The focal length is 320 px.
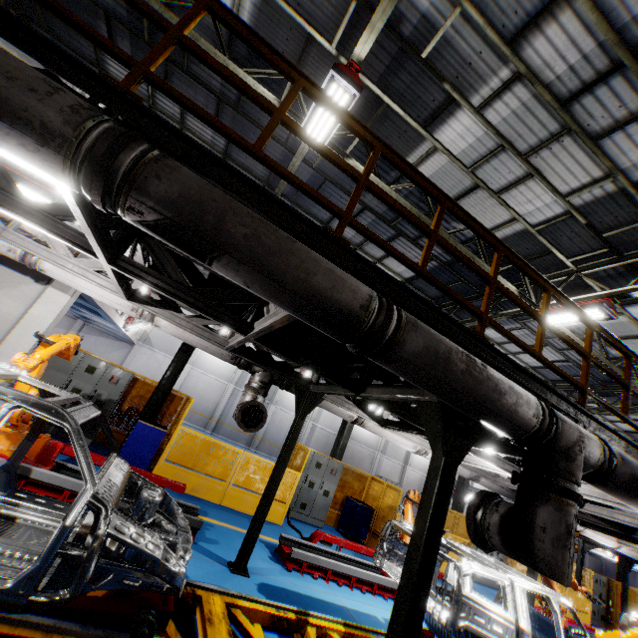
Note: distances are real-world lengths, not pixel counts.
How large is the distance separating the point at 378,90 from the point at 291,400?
25872mm

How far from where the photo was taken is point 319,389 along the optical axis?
6.55 metres

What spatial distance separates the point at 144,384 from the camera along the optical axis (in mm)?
10383

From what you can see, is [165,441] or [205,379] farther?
[205,379]

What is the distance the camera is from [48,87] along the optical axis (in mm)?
1719

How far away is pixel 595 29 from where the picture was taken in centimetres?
463

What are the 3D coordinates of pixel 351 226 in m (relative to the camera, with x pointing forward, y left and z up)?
(3.12, -0.32, 0.90)

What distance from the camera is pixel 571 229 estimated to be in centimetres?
762

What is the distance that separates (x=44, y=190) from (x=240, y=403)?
453 centimetres

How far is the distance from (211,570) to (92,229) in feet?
18.2

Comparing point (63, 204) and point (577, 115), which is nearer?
point (63, 204)

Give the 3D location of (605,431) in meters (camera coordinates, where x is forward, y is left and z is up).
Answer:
(4.35, -3.91, -1.53)

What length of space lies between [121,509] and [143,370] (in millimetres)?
23302

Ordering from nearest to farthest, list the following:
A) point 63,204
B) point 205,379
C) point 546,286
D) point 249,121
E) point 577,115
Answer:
point 63,204
point 546,286
point 577,115
point 249,121
point 205,379

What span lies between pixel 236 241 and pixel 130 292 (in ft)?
15.4

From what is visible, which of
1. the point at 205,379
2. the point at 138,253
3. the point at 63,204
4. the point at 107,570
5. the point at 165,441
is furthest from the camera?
the point at 205,379

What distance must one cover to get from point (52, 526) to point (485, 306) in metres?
5.85

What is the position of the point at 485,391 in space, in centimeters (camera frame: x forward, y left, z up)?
(272, -142, -62)

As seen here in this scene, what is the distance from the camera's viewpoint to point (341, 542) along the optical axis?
8.04 m

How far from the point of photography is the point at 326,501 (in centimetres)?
1148

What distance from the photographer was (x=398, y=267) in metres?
11.7

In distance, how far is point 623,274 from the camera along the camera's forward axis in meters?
8.16

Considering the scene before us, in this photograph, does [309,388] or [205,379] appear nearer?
[309,388]
